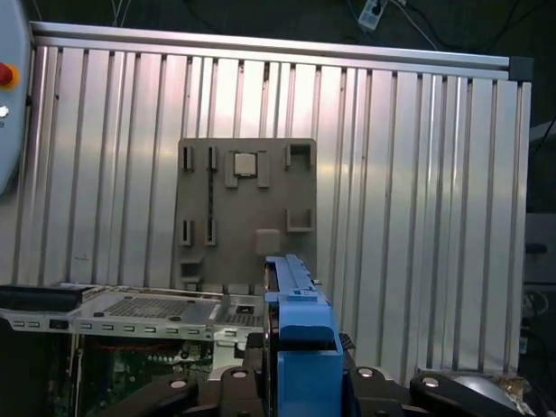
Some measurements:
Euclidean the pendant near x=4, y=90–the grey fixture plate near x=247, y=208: 382 mm
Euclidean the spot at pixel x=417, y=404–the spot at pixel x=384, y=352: 472 mm
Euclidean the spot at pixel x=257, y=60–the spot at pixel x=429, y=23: 1175 mm
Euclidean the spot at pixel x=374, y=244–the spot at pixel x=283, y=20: 1169 mm
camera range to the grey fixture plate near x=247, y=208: 534 mm
